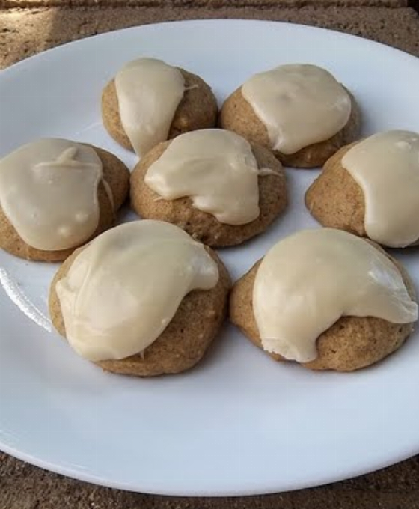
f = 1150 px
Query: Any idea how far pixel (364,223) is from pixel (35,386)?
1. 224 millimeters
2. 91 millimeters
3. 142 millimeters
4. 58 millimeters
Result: 3
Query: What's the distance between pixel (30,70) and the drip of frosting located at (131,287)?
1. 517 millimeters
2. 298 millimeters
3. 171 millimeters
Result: 3
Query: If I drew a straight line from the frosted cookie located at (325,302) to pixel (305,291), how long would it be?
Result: 8 millimeters
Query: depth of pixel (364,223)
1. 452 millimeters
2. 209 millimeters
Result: 1
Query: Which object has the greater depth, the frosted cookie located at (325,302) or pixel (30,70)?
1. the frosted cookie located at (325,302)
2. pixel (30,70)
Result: 2
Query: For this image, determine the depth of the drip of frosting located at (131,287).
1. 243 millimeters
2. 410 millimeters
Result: 2
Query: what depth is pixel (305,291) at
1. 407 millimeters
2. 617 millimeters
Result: 1
